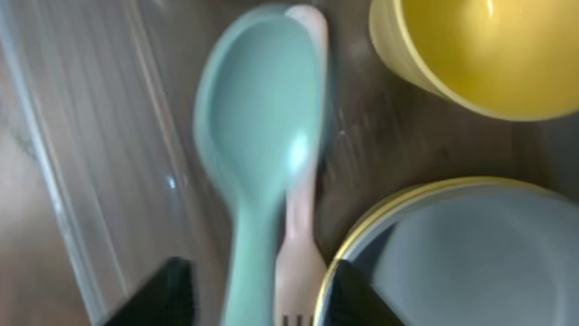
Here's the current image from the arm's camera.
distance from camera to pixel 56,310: 9.4 in
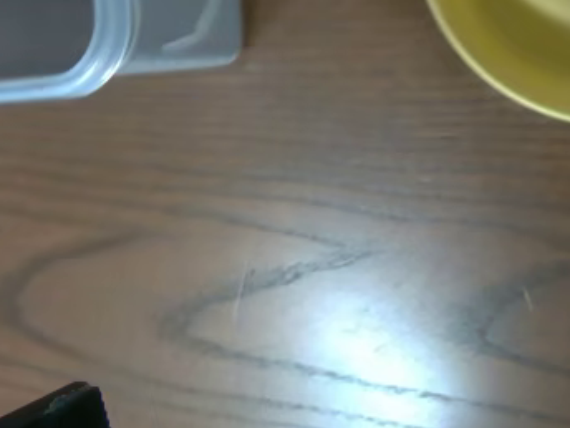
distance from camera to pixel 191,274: 10.0 in
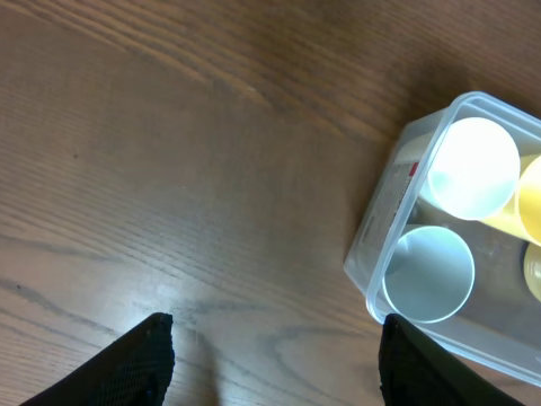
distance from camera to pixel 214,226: 13.7 in
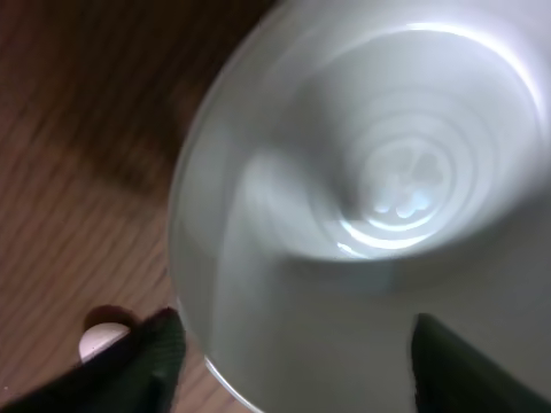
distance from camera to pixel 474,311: 4.6 in
